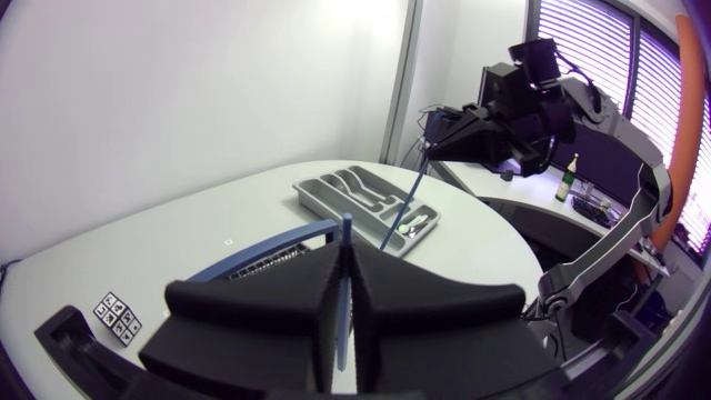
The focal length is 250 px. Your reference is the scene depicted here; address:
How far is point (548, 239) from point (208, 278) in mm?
2431

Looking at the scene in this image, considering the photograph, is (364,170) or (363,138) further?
(363,138)

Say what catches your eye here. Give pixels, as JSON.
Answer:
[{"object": "small patterned cube", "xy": [117, 317]}, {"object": "blue handle", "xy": [346, 236]}]

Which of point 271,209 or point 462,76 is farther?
point 462,76

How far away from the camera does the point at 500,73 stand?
208 mm

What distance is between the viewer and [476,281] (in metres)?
0.51

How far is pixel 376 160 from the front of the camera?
1508 mm

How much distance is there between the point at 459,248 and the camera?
24.64 inches

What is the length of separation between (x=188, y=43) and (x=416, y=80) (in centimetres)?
143.9

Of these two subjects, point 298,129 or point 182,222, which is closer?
point 182,222

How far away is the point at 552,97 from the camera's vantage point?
0.21 m

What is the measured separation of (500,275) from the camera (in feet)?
1.75

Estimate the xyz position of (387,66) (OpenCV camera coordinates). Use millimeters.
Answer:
(220, -602, 1209)

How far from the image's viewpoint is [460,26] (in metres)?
1.75

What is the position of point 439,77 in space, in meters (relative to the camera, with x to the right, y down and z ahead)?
(0.774, -0.853, 1.840)

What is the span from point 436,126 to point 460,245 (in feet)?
3.05

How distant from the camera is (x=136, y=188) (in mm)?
532

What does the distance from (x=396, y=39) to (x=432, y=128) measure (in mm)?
565
